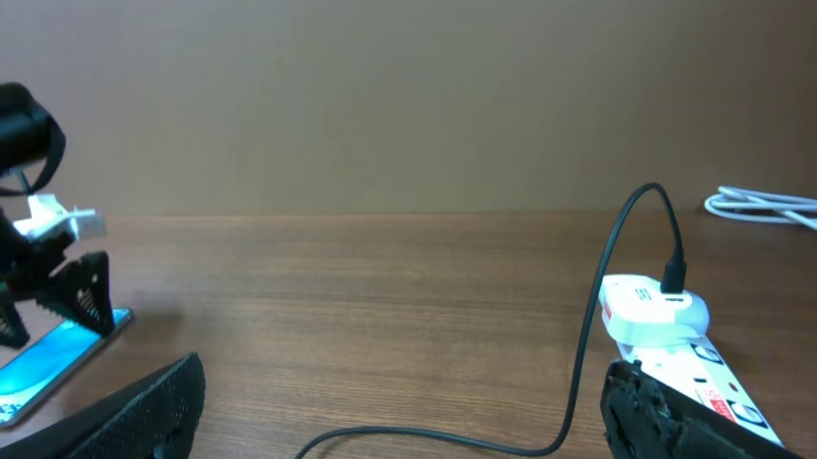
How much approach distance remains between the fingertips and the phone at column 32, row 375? 20.3 centimeters.
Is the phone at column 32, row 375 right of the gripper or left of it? Left.
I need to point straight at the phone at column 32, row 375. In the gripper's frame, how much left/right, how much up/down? Left by 33.2 centimeters and down by 19.9 centimeters.
